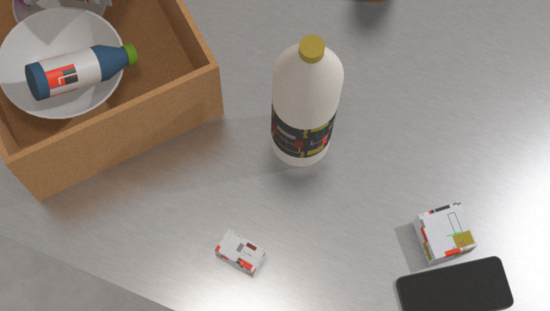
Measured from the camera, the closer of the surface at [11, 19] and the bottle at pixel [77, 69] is the bottle at pixel [77, 69].
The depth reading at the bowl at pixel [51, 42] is 4.2 ft.
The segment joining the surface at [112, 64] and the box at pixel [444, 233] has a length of 1.7 ft.
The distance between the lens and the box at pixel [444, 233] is 3.9 ft.
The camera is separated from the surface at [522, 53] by 4.4 ft.
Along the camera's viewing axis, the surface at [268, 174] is 4.1 ft out.
